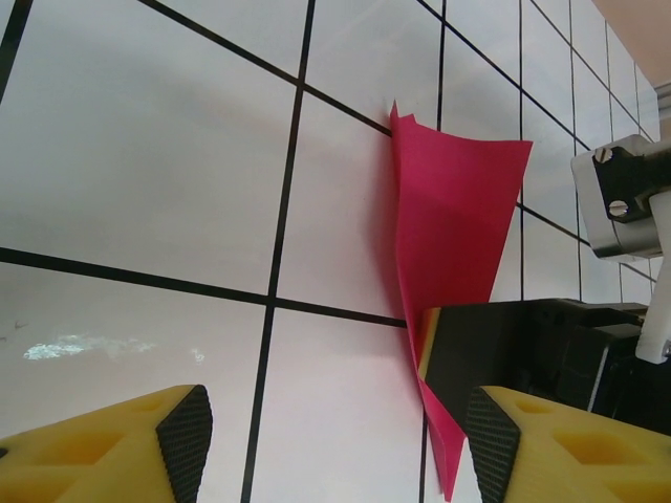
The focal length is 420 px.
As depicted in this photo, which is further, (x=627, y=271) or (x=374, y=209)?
(x=627, y=271)

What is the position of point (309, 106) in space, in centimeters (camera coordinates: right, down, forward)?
(-1.1, -6.8, 19.2)

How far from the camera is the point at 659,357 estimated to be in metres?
0.121

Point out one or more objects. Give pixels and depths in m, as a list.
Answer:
- red paper (451, 231): 0.234 m

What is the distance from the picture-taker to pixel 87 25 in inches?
5.37

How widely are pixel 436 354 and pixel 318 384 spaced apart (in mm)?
53

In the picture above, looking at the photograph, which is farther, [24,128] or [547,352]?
[547,352]

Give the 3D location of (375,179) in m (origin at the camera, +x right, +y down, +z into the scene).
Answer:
(0.022, -0.038, 0.213)

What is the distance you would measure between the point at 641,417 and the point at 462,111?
0.679 ft

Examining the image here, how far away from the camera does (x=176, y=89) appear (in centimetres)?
15.3

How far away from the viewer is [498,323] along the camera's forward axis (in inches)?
6.04

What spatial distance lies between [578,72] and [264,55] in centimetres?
37.7

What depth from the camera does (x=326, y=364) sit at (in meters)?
0.181

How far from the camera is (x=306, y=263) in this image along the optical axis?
0.180 metres

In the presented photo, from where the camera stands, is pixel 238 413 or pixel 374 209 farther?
pixel 374 209

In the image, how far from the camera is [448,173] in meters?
0.241

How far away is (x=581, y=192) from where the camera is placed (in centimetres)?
14.9

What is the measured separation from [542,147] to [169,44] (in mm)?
302
